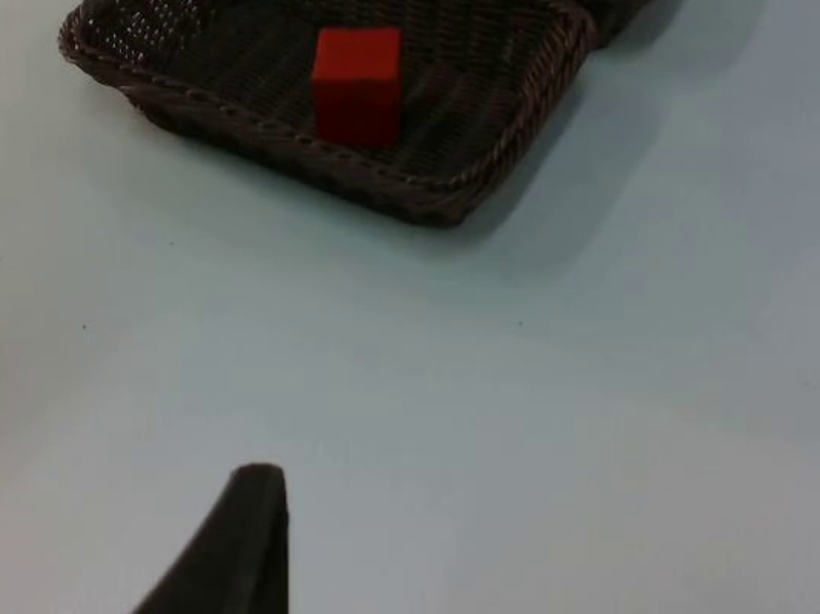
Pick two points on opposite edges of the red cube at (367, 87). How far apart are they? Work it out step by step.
Real size ~ 4.9 cm
Edge pixels: (314, 87), (400, 87)
Size in pixels = 400 - 314 = 86 px
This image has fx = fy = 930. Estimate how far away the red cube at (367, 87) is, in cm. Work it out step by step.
Depth = focal length * real size / size in pixels = 930 * 4.9 / 86 = 53.0 cm
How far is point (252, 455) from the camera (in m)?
0.443
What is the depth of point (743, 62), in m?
0.631
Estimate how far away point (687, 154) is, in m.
0.573
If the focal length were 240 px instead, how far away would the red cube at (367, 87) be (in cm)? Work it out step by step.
Depth = focal length * real size / size in pixels = 240 * 4.9 / 86 = 13.7 cm
